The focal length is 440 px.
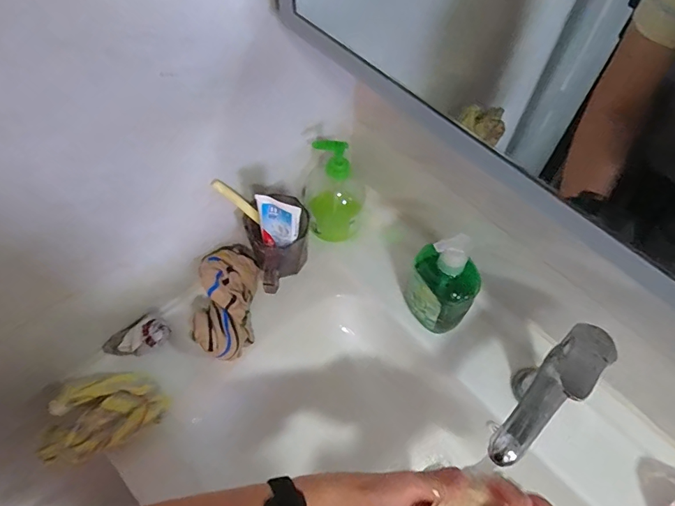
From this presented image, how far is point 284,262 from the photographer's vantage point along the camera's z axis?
0.607 metres

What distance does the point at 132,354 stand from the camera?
0.552 meters

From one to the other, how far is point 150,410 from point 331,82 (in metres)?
0.422

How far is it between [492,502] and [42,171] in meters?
0.482

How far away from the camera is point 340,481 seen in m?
0.411

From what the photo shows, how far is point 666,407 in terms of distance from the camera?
509 millimetres

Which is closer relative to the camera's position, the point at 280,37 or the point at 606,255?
the point at 280,37

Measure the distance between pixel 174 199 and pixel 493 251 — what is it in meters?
0.394

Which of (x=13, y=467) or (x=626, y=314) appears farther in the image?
(x=13, y=467)

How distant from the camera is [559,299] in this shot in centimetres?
54.2

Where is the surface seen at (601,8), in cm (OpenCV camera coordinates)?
(59.1, -54.9, 96.7)

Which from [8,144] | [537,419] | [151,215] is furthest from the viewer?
[151,215]

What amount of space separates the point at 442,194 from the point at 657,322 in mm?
300

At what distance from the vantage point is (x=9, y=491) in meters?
0.593

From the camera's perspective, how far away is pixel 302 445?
1.985 ft

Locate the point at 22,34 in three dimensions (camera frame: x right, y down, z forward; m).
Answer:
(-0.190, -0.132, 0.280)

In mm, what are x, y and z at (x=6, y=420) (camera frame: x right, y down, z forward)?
(-368, 187, 517)

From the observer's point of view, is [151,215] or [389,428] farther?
[389,428]

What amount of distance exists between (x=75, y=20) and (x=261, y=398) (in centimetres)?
45.3

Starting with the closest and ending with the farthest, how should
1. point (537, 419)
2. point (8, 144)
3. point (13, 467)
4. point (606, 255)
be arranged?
point (8, 144), point (537, 419), point (606, 255), point (13, 467)

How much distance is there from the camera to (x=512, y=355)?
56.5 centimetres

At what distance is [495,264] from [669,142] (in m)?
0.241

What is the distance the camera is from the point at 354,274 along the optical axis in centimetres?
64.0
